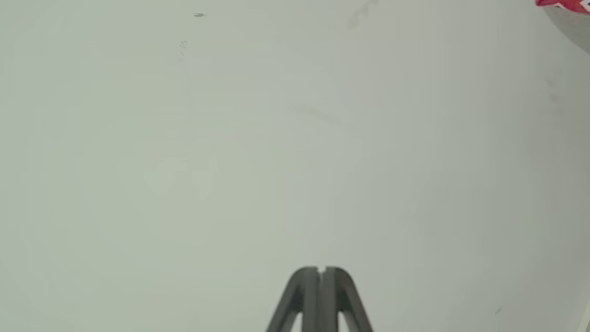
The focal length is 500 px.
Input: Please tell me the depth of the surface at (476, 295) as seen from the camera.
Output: 24.5 in
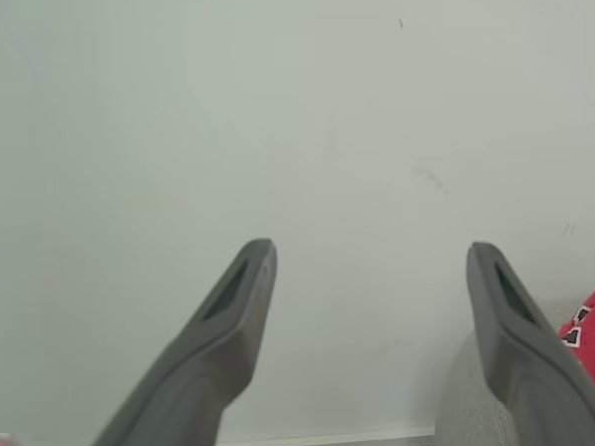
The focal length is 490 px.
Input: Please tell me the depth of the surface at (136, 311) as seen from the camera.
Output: 25.1 in
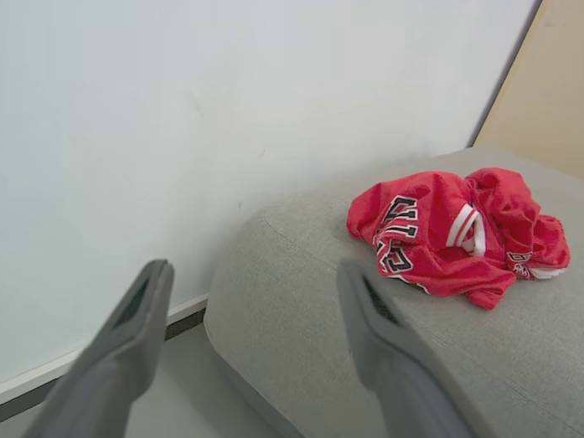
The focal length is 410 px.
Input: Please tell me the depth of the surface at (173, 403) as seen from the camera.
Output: 25.0 in
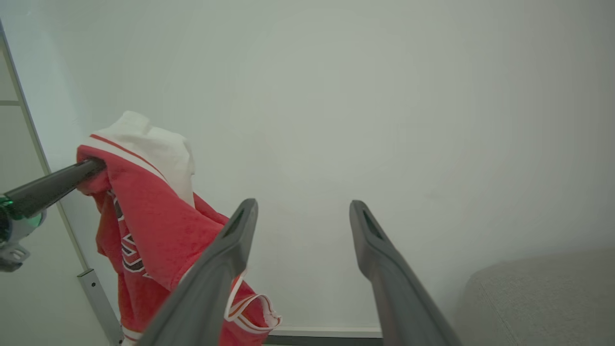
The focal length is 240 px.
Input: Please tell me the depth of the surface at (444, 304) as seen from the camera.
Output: 23.2 in
